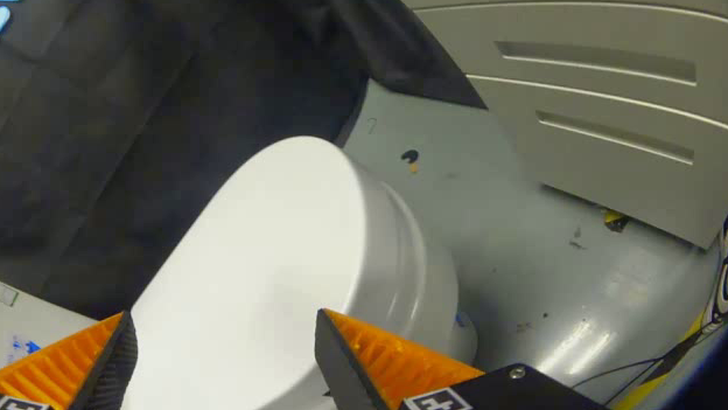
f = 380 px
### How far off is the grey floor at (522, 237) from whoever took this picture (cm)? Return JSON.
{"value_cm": 62.5}

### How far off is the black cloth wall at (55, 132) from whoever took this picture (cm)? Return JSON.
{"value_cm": 72.9}

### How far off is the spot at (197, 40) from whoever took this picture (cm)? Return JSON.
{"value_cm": 86.3}

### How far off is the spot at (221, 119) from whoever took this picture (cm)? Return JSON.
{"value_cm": 95.8}

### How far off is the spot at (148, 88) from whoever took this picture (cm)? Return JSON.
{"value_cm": 82.8}

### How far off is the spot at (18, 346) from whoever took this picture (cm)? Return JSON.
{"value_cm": 28.0}

